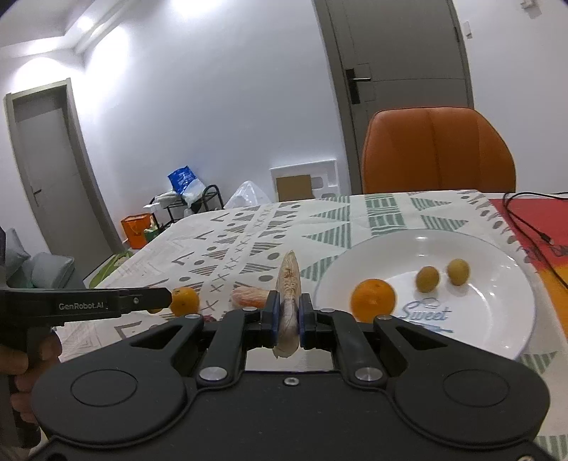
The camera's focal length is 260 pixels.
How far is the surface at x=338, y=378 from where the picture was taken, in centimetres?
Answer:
Approximately 5.6 centimetres
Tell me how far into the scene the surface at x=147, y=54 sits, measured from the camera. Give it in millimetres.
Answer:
Approximately 1579 millimetres
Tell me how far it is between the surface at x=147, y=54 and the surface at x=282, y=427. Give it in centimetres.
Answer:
Approximately 248.3 centimetres
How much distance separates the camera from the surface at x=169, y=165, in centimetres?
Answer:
Approximately 204.6 centimetres
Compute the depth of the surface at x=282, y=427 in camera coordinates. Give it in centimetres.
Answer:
Approximately 4.1 centimetres
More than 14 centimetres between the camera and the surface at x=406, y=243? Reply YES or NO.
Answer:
YES
